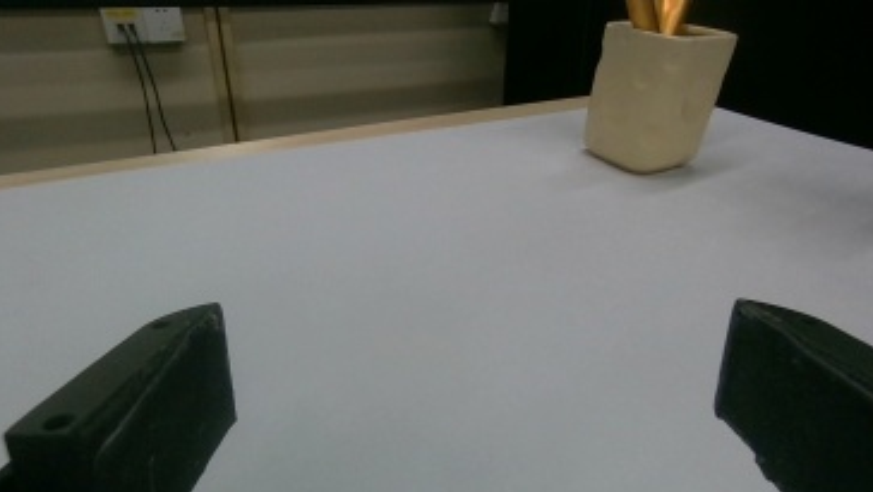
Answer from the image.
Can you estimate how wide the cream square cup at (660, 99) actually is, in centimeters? around 9.9 cm
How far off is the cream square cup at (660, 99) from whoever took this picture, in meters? around 0.404 m
